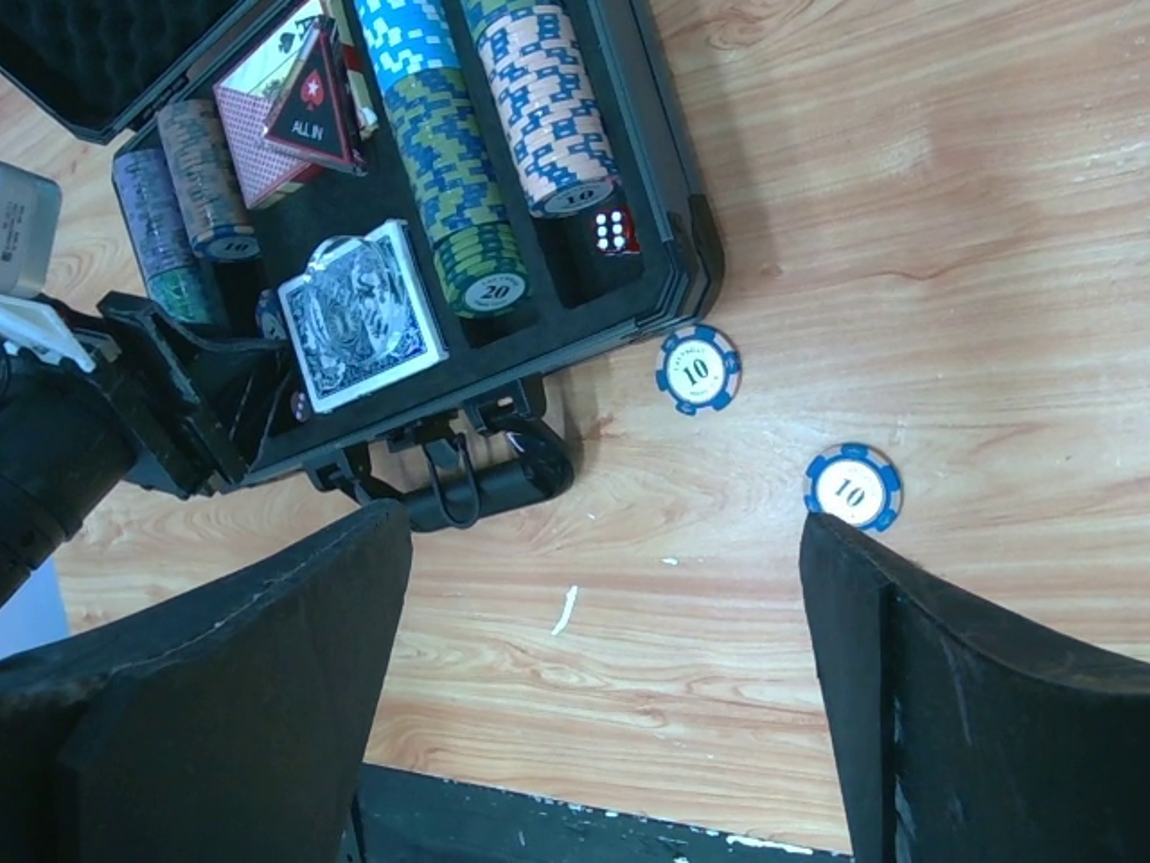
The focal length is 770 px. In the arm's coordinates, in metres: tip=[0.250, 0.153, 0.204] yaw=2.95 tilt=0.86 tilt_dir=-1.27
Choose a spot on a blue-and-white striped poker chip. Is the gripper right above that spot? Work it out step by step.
Blue-and-white striped poker chip: pixel (854, 486)
Spot straight below the gripper: (847, 407)
Error right in the picture ≈ 0.003 m
Error up in the picture ≈ -0.032 m
Picture right, in the arm's axes = (cos(yaw), sin(yaw)) = (cos(2.95), sin(2.95)) = (-0.982, 0.190)
Picture up, in the arm's axes = (-sin(yaw), cos(yaw)) = (-0.190, -0.982)
Move = error right × picture right + error up × picture up = 0.003 × (-0.982, 0.190) + (-0.032) × (-0.190, -0.982) = (0.003, 0.032) m
Target = tip + move = (0.250, 0.153) + (0.003, 0.032) = (0.253, 0.185) m
Distance to move = √(0.003² + 0.032²) = 0.032 m
Lined up (within 0.02 m)? 0.032 ≥ 0.02, so no
